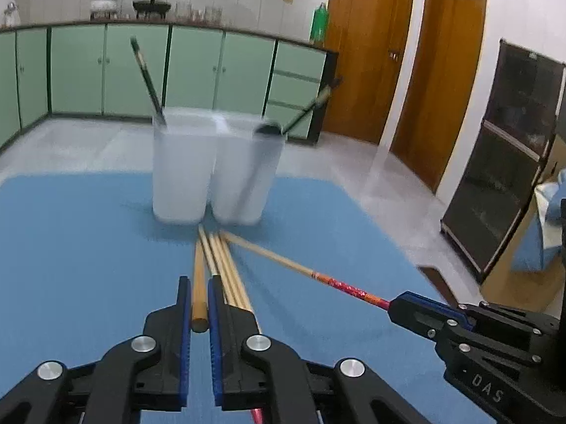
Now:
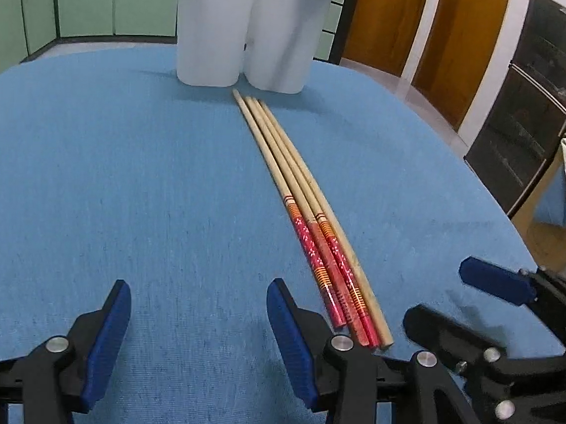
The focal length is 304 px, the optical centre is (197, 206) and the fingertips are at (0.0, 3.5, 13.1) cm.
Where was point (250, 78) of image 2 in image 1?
[215, 211]
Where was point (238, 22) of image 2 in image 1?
[201, 173]
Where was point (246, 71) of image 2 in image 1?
[212, 205]
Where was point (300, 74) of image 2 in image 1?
[258, 206]
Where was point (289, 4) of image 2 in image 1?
[246, 154]
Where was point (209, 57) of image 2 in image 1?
[178, 200]
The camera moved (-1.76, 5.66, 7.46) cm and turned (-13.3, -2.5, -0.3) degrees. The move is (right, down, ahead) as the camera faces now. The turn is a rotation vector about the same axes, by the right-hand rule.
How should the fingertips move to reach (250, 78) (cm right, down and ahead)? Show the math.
Same point in image 1: (215, 211)
Lens distortion: too large to triangulate
Depth by eye: about 30.3 cm
Right of the camera: about 5.6 cm
Down from the camera: about -13.8 cm
From the fingertips = (right, down, depth) - fingertips = (5.6, -13.8, 30.3) - (0.0, 3.5, 13.1) = (5.6, -17.3, 17.2) cm
Between the fingers? no
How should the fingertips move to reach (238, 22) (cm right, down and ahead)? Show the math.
Same point in image 1: (201, 173)
Lens distortion: too large to triangulate
Depth by eye: about 24.0 cm
Right of the camera: about 3.7 cm
Down from the camera: about -16.8 cm
From the fingertips = (right, down, depth) - fingertips = (3.7, -16.8, 24.0) - (0.0, 3.5, 13.1) = (3.7, -20.3, 10.9) cm
Between the fingers? no
